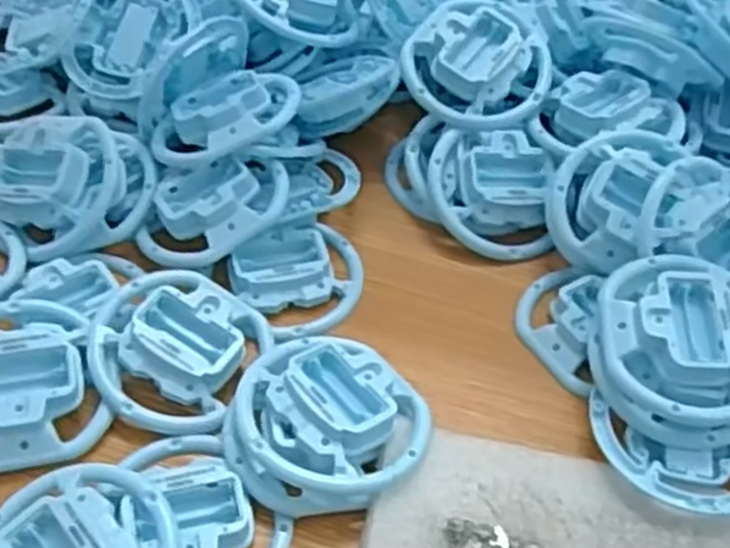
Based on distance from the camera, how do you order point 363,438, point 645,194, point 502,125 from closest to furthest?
point 363,438 < point 645,194 < point 502,125

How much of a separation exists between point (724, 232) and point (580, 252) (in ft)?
0.301

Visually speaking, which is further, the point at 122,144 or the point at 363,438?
the point at 122,144

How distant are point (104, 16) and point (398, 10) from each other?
216mm

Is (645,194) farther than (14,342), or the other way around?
(645,194)

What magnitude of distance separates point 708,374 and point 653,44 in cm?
24.7

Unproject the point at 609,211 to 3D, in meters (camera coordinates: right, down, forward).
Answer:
(0.150, -0.038, 0.539)

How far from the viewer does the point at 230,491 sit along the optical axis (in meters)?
0.439

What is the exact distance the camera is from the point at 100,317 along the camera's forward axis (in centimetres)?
49.9

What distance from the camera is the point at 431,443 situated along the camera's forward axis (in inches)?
18.65

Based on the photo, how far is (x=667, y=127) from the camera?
1.947 ft

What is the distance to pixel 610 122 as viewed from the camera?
58.0cm

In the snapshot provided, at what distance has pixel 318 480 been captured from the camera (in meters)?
0.441

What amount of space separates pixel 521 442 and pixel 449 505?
0.200 ft

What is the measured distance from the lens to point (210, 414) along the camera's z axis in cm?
48.2

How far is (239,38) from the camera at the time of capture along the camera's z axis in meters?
0.619

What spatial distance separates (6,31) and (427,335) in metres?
0.408

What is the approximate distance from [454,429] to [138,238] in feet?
0.774

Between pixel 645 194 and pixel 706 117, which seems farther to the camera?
pixel 706 117

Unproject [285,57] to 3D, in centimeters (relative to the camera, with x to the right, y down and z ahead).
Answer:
(-5.9, -15.9, 65.3)

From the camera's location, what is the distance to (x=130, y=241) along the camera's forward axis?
566 mm

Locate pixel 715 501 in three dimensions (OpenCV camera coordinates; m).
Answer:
(0.181, 0.117, 0.451)

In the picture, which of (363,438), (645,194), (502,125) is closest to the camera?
(363,438)
